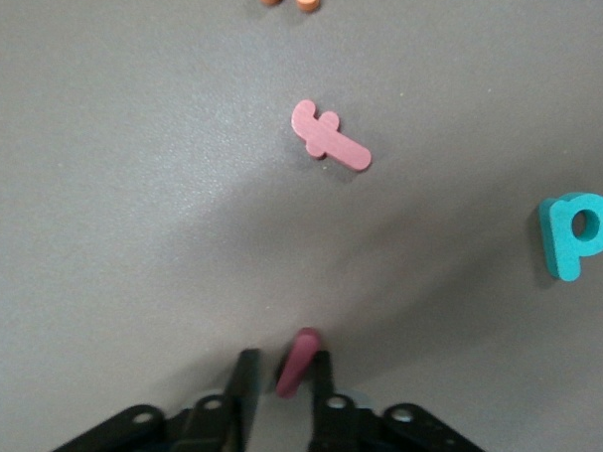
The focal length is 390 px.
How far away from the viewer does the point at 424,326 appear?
153 millimetres

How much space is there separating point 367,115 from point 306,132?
0.082 ft

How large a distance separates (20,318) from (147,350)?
5.3 cm

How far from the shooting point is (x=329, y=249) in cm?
15.1

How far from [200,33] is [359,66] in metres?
0.060

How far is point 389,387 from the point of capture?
15.6 centimetres

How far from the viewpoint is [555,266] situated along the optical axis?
143 millimetres

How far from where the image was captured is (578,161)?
0.476 ft

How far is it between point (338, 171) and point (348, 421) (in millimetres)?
86

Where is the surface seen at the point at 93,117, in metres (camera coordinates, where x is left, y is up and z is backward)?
(0.079, 0.041, -0.147)

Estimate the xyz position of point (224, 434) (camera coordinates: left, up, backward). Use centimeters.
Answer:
(2.0, -5.4, -10.0)

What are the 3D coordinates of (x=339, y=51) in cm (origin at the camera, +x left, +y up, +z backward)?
(-1.4, 6.5, -14.3)

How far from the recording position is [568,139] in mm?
144

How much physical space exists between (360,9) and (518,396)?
0.165m

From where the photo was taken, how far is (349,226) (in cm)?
15.0

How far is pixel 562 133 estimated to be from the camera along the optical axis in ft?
0.473

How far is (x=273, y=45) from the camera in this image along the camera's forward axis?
0.143 m

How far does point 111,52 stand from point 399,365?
0.541 feet
